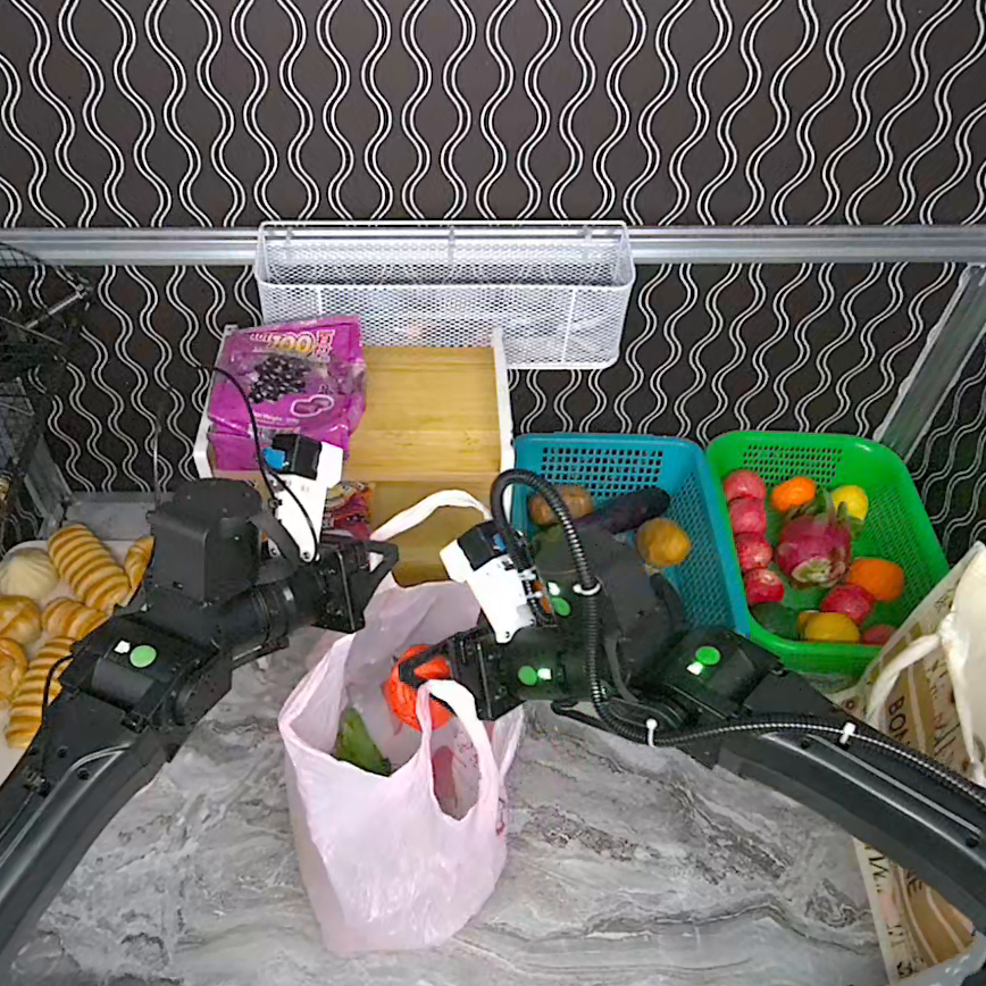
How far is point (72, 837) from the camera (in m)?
0.47
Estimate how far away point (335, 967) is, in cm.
83.1
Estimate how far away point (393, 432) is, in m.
0.83
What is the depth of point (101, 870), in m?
0.89
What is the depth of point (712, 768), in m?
0.55
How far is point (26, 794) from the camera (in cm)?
45.7
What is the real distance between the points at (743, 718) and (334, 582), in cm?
29.3
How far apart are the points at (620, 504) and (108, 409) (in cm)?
72.1
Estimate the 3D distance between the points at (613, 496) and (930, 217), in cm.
48.4
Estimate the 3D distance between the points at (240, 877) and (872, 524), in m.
0.94
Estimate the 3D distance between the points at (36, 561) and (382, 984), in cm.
68.5
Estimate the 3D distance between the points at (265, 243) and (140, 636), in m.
0.56
